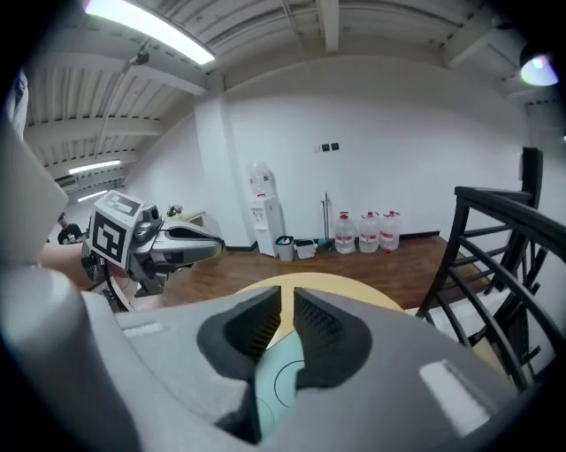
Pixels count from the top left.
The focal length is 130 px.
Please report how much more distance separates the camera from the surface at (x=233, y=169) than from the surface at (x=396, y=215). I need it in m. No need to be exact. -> Around 0.3 m, I think.
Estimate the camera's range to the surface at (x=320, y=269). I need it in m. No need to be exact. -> Around 1.5 m.
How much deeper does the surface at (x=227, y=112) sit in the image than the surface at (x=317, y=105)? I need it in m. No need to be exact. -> 0.2 m.
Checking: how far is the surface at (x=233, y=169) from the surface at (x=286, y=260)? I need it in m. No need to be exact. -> Roughly 1.4 m.
